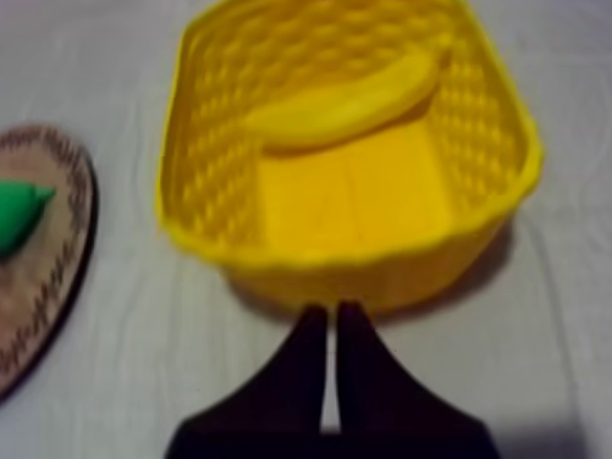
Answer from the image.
<question>Quick one: the point at column 26, row 281 nearer the lens than the point at column 475, row 144? Yes or no?</question>
<answer>No</answer>
<question>Verify: the point at column 187, row 194 has smaller depth from the camera than the point at column 544, row 143. Yes or no?</question>
<answer>Yes</answer>
<question>Say the depth of the point at column 365, row 23. Reply in plain English.</question>
<answer>I'd say 31.9 cm.</answer>
<question>Could you estimate how far the point at column 147, row 321 is from the camera? Reply in plain English.</question>
<answer>Close to 29.9 cm.</answer>
<question>So is the point at column 403, row 222 further from the camera than 20 cm, would you say? Yes or no?</question>
<answer>Yes</answer>
